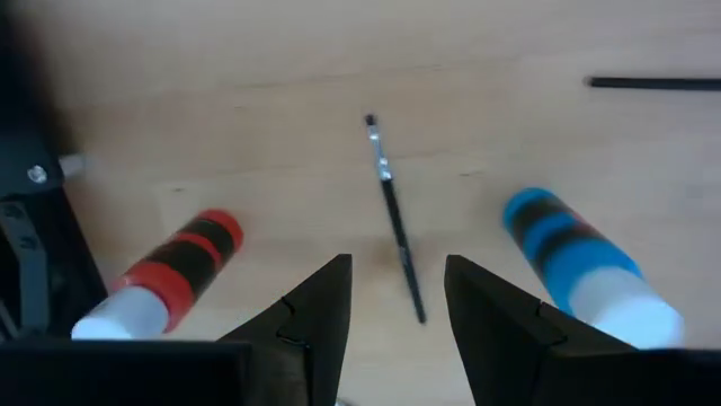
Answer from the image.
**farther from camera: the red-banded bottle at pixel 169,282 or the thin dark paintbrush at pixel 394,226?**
the thin dark paintbrush

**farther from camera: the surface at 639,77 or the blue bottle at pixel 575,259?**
the surface at 639,77

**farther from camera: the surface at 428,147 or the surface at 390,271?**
the surface at 390,271

